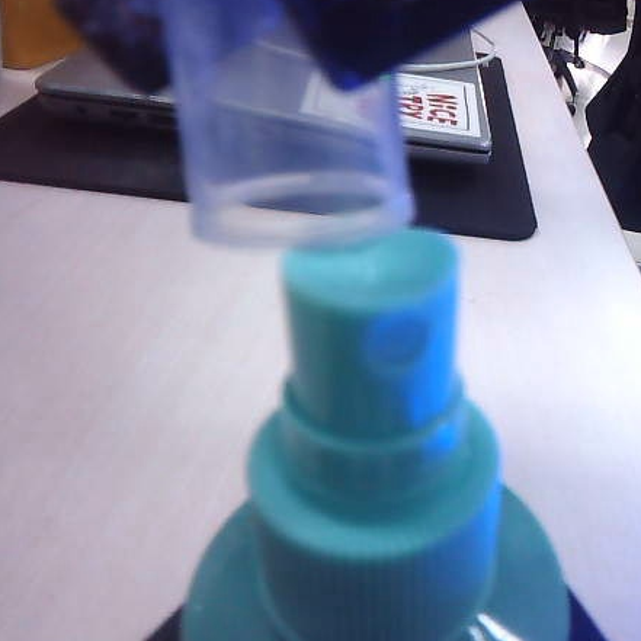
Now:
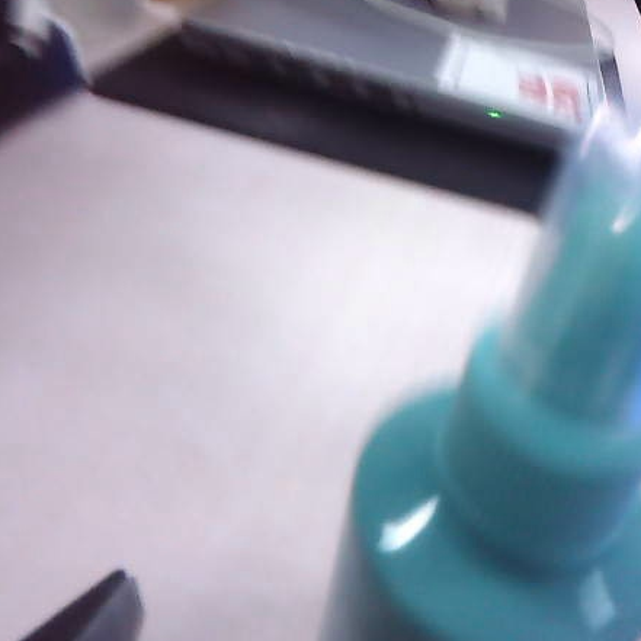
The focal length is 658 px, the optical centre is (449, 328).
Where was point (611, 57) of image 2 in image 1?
[496, 61]
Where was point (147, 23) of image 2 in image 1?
[14, 95]
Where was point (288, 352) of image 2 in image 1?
[152, 407]
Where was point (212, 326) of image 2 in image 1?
[71, 393]
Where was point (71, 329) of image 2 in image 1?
out of view
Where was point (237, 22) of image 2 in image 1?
[96, 80]
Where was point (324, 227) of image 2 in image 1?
[195, 273]
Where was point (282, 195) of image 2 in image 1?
[150, 247]
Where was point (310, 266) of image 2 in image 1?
[178, 315]
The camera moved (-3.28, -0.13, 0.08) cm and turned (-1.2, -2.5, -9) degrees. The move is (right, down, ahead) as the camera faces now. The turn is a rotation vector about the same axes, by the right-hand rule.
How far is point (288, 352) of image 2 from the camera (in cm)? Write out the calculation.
In image 1: (152, 407)
Lens distortion: small
With the camera's turn undone = (152, 407) rotated by (1.2, 2.5, 9) degrees = (179, 348)
Shift in x = 179 − 288 = -109 px
Pixels from centre = 179 − 449 = -270 px
Depth = (focal length × move right − pixels from centre × move ahead) ÷ shift = (658 × (-3.28) − (-270) × 0.08) ÷ (-109) = (-2158.24 − (-21.6)) ÷ (-109) = -2136.64 ÷ (-109) = 19.6 cm
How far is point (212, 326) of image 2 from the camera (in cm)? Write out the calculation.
In image 1: (71, 393)
Lens distortion: small
With the camera's turn undone = (71, 393) rotated by (1.2, 2.5, 9) degrees = (104, 322)
Shift in x = 104 − 212 = -108 px
Pixels from centre = 104 − 449 = -345 px
Depth = (focal length × move right − pixels from centre × move ahead) ÷ shift = (658 × (-3.28) − (-345) × 0.08) ÷ (-108) = (-2158.24 − (-27.6)) ÷ (-108) = -2130.64 ÷ (-108) = 19.7 cm
